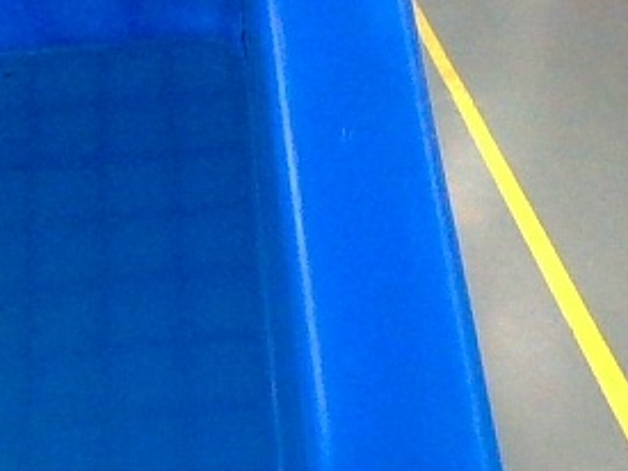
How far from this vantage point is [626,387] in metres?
1.732

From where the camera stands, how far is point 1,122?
11.19 inches

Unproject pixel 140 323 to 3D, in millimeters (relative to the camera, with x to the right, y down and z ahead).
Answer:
(-48, 25, 253)

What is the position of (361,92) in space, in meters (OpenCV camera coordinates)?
(0.005, -0.014, 0.094)

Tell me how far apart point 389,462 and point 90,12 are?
0.237m

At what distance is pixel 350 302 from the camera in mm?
82

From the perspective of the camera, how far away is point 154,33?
293 mm

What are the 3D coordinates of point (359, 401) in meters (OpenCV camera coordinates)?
(0.004, 0.014, 0.078)

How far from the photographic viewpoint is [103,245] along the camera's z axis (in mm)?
265

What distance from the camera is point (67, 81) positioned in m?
0.290

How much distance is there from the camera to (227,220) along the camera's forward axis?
26.9 centimetres

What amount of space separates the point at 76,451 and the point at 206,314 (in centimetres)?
5.1

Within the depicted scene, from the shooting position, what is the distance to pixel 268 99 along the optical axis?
0.094 meters

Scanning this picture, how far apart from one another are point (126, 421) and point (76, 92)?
0.107 m

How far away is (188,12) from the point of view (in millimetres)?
287
